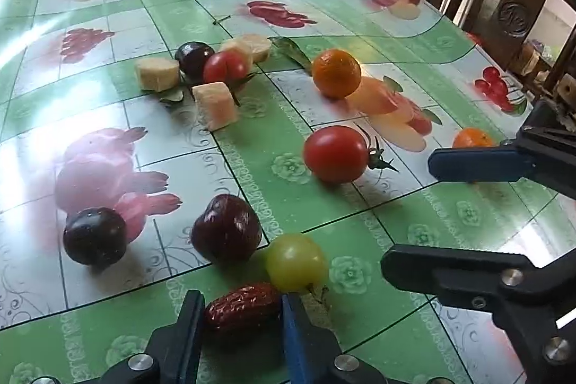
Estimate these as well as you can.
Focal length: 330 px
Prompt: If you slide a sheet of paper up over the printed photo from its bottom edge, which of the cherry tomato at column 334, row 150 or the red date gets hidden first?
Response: The red date.

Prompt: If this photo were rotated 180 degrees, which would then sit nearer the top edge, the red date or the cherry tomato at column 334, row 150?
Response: The red date.

